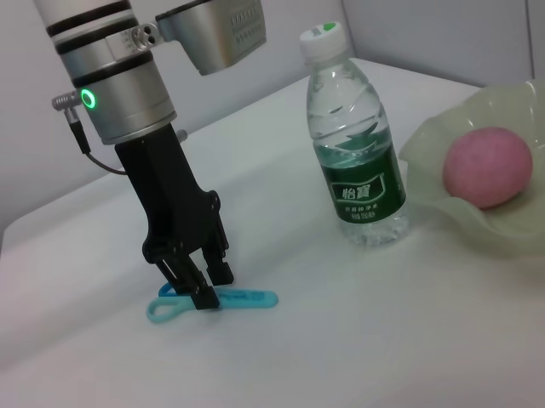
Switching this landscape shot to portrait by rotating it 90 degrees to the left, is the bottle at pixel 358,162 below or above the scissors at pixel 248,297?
above
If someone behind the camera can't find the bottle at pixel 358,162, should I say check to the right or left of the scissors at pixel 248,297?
right
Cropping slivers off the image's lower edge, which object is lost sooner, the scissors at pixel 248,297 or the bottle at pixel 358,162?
the scissors
